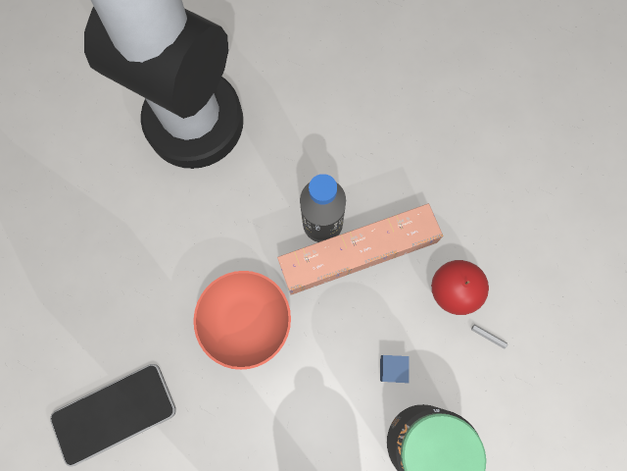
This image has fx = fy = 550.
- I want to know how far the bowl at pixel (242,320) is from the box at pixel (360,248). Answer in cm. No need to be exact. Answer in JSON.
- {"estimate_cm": 17}
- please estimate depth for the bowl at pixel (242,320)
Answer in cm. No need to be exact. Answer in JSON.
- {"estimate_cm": 68}
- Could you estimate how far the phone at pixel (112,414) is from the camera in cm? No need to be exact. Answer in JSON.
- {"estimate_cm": 65}
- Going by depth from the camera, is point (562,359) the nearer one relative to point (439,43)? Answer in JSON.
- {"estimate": true}
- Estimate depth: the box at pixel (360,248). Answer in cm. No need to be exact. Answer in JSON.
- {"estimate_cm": 67}
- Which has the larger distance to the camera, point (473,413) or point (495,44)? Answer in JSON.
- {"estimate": "point (495,44)"}
